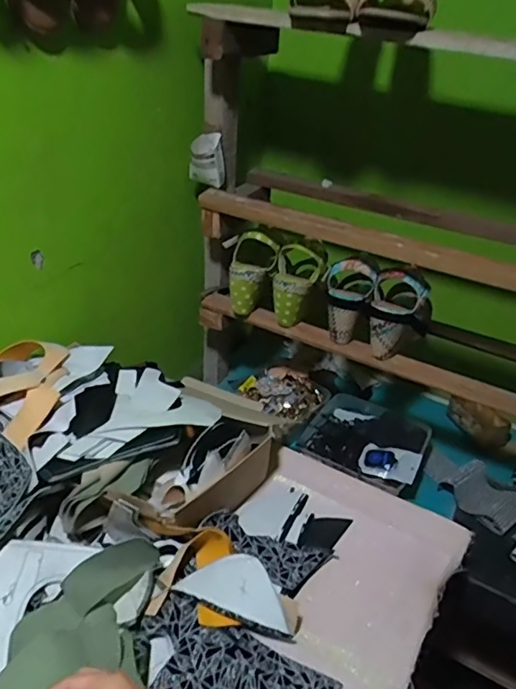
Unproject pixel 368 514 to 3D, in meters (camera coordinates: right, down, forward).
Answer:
(0.153, 0.236, 0.757)

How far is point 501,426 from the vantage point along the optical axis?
3.612 ft

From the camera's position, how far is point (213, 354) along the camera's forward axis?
3.896ft

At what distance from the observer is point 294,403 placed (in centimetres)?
106.4

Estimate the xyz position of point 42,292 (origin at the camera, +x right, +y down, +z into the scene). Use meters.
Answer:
(-0.302, -0.073, 0.764)

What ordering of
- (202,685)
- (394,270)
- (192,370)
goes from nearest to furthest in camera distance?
(202,685)
(394,270)
(192,370)

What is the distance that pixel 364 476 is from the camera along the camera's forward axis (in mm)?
916

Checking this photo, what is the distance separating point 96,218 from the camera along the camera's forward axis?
2.782 feet

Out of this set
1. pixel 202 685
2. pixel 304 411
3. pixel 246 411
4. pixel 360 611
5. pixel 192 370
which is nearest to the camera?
pixel 202 685

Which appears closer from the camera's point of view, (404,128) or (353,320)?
(353,320)

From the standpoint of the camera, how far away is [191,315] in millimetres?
1173

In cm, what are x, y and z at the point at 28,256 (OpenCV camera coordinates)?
(-30.7, -11.8, 72.9)

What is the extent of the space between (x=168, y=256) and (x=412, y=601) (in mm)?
732

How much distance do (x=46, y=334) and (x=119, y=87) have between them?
37.1 centimetres

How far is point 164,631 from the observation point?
1.902ft

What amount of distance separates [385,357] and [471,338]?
8.43 inches

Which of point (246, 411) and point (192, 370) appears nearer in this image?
point (246, 411)

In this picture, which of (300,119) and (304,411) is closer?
(304,411)

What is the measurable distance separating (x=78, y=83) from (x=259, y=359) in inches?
29.71

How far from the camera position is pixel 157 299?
3.541 ft

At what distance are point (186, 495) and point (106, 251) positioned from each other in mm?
434

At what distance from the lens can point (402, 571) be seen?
0.70 metres

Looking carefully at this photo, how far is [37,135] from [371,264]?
0.53 metres
